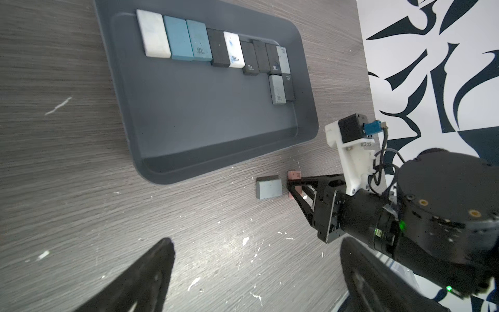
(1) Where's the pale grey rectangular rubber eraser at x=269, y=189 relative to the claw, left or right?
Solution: right
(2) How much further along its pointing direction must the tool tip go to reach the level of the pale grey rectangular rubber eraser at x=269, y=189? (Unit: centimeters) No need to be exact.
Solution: 15 cm
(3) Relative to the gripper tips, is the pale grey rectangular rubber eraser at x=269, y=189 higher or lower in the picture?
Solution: higher
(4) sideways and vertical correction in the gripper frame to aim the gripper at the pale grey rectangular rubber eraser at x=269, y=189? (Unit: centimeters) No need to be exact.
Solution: right: 2 cm / down: 8 cm
